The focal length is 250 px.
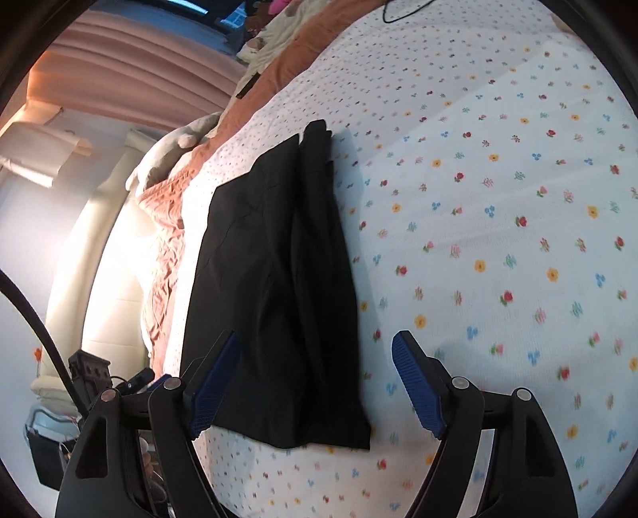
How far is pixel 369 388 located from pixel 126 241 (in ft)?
4.715

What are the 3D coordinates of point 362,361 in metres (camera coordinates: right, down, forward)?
(0.037, 0.066, 0.167)

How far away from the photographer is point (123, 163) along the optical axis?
3.968 feet

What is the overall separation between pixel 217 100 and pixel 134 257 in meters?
1.029

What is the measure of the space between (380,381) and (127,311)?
4.082ft

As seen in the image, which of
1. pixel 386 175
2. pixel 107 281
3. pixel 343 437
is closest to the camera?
pixel 343 437

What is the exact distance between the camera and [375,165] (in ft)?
0.725

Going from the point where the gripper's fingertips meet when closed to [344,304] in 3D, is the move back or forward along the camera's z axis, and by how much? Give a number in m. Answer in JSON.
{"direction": "forward", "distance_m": 0.059}

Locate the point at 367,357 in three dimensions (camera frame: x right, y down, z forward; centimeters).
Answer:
(4.0, 6.3, 16.6)

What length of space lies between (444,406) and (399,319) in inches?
3.80

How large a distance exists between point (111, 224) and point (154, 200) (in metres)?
0.444

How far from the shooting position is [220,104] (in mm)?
1185

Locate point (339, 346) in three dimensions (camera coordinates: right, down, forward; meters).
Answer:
(0.020, 0.056, 0.175)

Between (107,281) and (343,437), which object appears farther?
(107,281)

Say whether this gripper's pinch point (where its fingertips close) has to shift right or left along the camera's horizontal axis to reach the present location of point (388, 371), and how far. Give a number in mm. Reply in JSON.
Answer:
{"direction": "right", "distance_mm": 51}

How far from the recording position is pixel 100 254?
37.80 inches

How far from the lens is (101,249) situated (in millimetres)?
972

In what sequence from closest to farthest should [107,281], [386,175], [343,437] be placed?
1. [343,437]
2. [386,175]
3. [107,281]

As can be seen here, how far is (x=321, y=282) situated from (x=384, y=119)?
0.645ft

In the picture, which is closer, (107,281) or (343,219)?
(343,219)

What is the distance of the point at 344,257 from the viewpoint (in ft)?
0.677

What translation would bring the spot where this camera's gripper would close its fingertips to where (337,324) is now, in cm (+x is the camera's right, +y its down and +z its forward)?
(1.8, 0.5, 5.3)

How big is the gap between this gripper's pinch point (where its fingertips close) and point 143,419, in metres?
0.094

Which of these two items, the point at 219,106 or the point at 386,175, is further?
the point at 219,106

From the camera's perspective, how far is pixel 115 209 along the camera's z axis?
42.87 inches

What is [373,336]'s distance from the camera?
0.168 m

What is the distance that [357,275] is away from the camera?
7.75 inches
